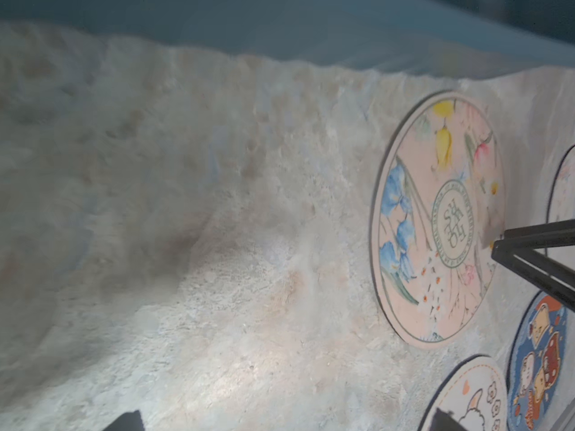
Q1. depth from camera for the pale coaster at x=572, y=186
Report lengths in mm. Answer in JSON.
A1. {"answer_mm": 363}

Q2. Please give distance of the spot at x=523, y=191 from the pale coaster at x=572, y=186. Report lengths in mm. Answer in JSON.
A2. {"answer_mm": 135}

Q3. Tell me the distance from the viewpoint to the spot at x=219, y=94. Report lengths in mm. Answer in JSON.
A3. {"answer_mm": 129}

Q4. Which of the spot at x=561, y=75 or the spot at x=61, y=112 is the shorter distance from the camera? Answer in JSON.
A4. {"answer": "spot at x=61, y=112"}

